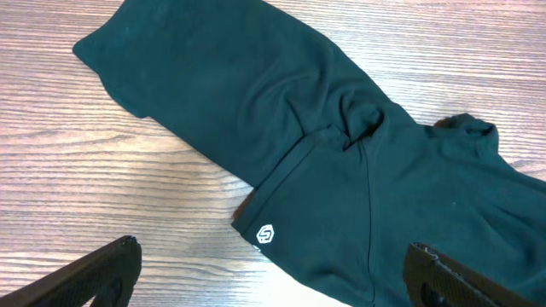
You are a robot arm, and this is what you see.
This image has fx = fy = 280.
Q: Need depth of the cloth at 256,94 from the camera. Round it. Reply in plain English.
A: Maybe 0.30 m.
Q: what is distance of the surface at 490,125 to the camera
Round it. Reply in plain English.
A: 0.30 m from the camera.
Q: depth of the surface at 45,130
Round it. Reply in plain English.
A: It's 0.28 m away.
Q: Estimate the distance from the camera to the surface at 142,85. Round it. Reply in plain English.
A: Its depth is about 0.29 m.
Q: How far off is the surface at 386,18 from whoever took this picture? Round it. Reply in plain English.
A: It's about 0.31 m away.
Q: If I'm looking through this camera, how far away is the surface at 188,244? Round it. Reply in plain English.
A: I'd estimate 0.28 m.
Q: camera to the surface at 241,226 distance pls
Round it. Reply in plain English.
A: The depth is 0.29 m.
